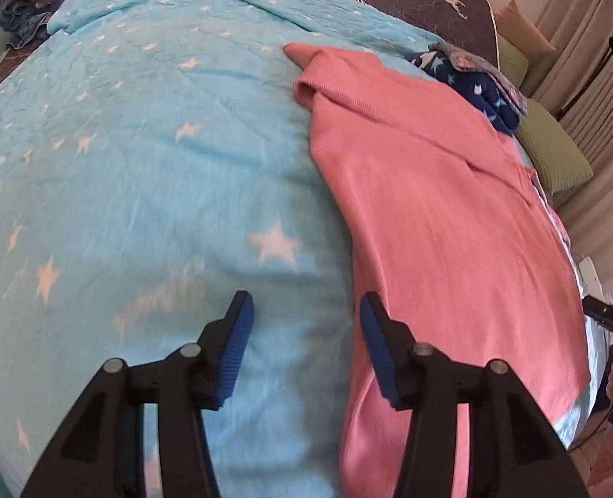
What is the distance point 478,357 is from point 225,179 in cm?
17.4

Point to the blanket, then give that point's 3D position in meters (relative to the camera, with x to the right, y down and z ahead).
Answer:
(141, 174), at (-0.097, -0.042, 0.132)

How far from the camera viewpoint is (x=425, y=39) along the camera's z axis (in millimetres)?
611

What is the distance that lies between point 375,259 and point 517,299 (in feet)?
0.403

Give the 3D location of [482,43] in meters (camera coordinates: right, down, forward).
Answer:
(0.749, -0.854, 0.692)

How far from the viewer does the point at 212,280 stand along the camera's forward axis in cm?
11.6

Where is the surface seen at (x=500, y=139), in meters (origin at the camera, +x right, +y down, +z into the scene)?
(0.310, -0.170, 0.320)

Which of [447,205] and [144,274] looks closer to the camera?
[144,274]

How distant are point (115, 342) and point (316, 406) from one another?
3.59 inches

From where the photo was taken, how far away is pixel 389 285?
0.124 m

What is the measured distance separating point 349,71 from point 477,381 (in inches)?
11.16

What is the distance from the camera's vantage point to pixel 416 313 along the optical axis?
0.121 meters

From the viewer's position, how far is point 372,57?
302 millimetres

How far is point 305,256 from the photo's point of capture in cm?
13.5

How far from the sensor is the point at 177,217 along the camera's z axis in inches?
4.95

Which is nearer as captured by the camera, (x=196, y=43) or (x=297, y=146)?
(x=297, y=146)

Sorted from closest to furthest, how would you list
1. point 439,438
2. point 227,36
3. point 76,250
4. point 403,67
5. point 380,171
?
point 439,438
point 76,250
point 380,171
point 227,36
point 403,67

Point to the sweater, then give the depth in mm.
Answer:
[440,218], 159 mm

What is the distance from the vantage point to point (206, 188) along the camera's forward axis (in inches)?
5.44
